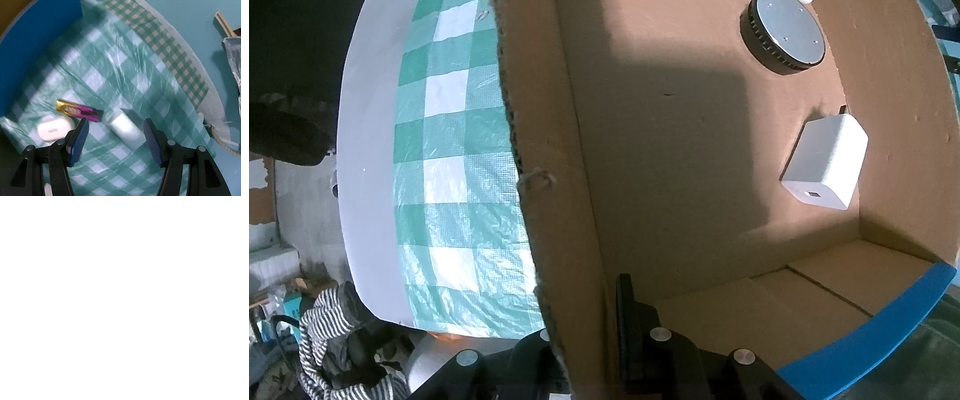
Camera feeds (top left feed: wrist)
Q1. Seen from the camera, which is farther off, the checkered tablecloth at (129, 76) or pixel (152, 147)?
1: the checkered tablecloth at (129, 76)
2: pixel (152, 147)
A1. 1

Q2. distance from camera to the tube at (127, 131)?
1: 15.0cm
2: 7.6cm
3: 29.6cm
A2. 1

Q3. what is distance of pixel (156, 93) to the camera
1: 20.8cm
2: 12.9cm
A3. 1

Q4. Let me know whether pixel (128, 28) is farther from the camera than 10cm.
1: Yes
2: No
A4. 1

